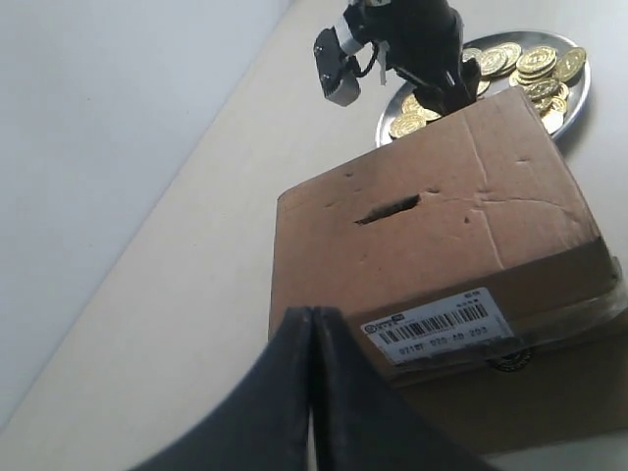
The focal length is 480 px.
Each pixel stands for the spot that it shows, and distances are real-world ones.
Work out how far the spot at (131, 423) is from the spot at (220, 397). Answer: Roughly 113 mm in a straight line.
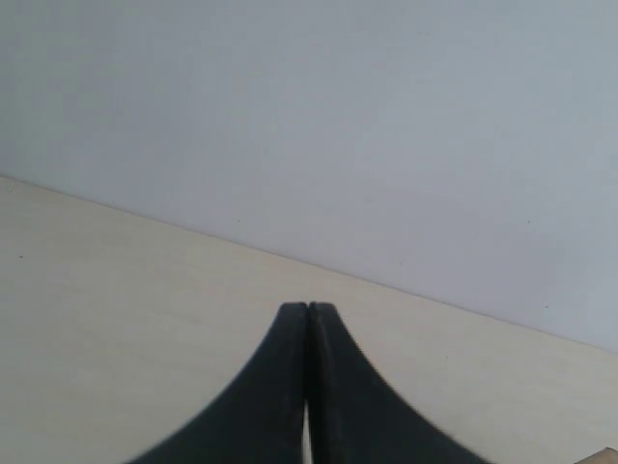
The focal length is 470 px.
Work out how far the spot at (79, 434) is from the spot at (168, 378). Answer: Roughly 88 mm in a straight line.
